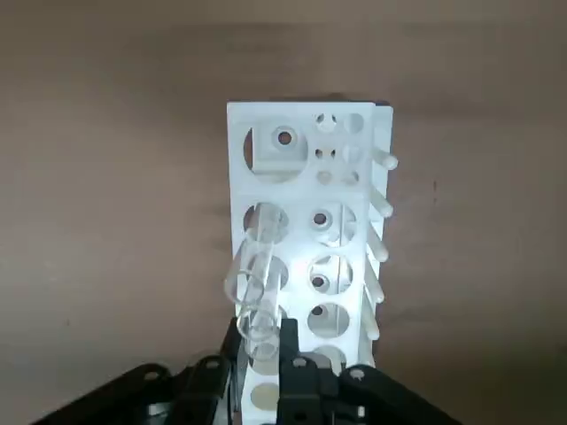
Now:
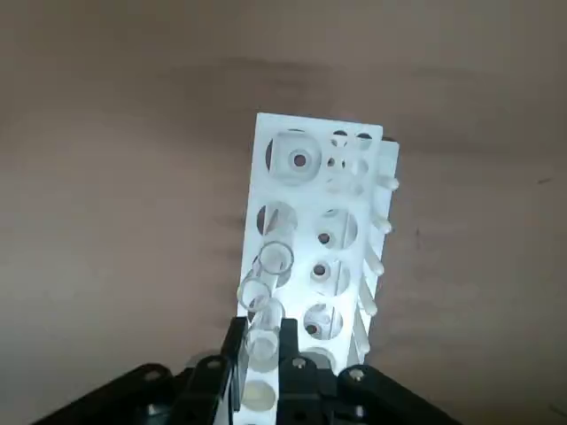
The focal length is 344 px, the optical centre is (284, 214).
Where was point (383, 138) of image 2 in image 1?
[376, 106]
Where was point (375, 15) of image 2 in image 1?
out of view
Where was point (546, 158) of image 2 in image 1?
out of view
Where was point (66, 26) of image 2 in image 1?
out of view
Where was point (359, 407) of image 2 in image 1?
on the gripper
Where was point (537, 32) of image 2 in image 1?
out of view
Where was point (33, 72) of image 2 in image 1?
out of view
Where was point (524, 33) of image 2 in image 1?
out of view
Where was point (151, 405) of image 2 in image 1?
on the gripper
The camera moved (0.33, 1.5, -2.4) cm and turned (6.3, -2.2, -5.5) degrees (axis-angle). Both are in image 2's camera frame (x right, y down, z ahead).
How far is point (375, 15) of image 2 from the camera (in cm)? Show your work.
In image 1: out of view, so can't triangulate
Estimated depth ≈ 25.9 cm
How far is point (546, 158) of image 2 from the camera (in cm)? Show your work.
In image 1: out of view, so can't triangulate
Estimated depth ≈ 26.6 cm
